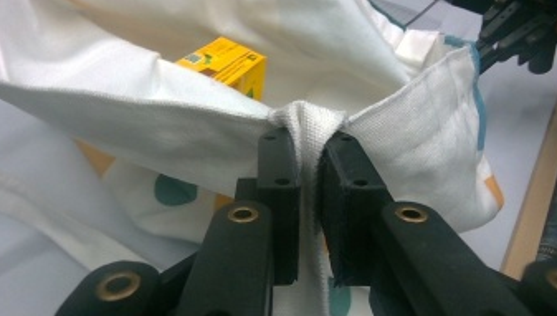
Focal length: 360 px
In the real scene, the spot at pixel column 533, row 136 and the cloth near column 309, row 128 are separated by 40 cm, point to point.
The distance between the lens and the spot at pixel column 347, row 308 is 23 cm.
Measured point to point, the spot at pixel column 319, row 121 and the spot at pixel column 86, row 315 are 8 cm apart.
